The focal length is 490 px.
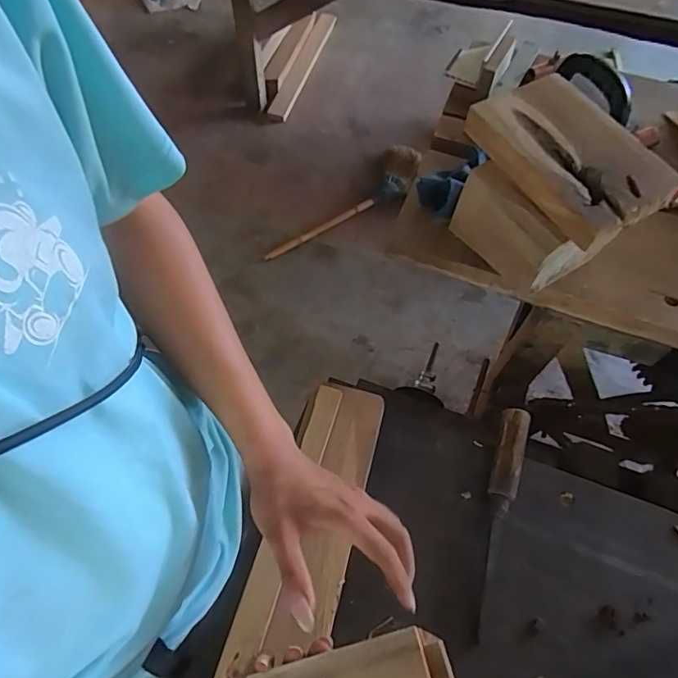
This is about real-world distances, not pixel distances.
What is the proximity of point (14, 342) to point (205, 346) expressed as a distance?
192 mm

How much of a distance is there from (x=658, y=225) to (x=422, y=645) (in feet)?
2.163

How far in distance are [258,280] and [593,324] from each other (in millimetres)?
1265

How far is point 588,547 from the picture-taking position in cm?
55.1

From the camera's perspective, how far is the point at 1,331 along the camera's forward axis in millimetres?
185

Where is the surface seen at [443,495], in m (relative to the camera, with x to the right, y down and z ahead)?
(0.122, 0.184, 0.567)

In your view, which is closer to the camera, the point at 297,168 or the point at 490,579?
the point at 490,579

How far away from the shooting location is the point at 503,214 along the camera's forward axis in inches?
22.77

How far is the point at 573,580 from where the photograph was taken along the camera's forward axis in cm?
53.2

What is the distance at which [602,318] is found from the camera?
637 mm

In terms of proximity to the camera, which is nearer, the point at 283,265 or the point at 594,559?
the point at 594,559

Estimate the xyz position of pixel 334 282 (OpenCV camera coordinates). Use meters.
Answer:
(-0.019, -0.197, 1.744)

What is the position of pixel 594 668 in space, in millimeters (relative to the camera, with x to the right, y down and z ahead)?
(263, 340, 491)

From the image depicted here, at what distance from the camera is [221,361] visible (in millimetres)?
387

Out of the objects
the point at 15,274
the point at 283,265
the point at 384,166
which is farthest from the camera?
the point at 384,166

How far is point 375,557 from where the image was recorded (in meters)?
0.363

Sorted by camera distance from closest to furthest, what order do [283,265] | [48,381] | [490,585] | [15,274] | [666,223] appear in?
[15,274] < [48,381] < [490,585] < [666,223] < [283,265]

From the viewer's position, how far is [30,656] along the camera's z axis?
0.842 feet

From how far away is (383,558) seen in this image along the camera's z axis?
362 millimetres

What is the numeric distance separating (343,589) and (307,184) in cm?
183.5

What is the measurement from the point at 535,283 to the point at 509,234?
0.068m

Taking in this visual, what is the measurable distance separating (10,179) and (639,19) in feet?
6.047

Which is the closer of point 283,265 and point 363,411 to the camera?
point 363,411
